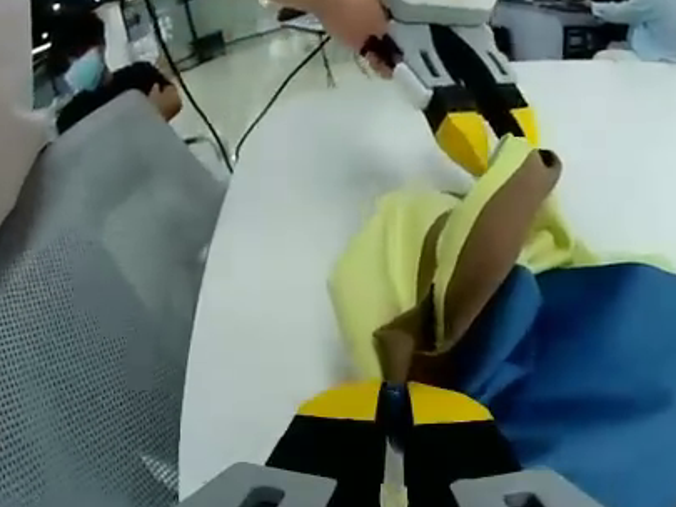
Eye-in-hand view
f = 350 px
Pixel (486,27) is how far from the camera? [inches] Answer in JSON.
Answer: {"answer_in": 8.6}
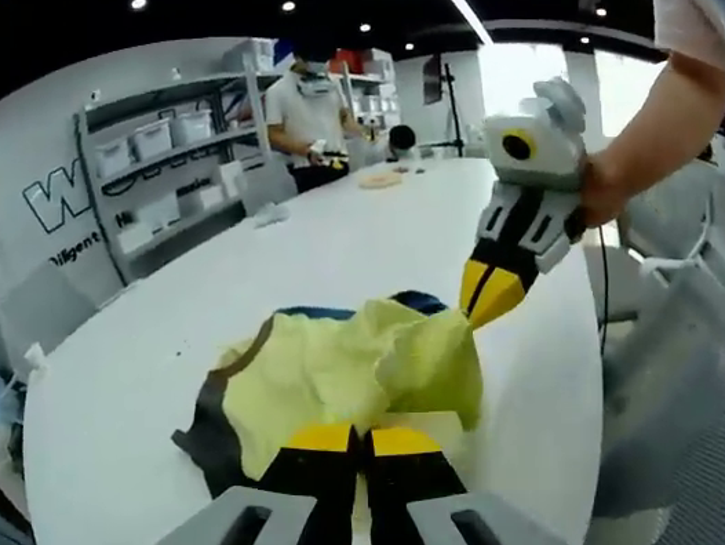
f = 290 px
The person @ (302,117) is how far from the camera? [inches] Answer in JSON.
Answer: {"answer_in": 53.7}
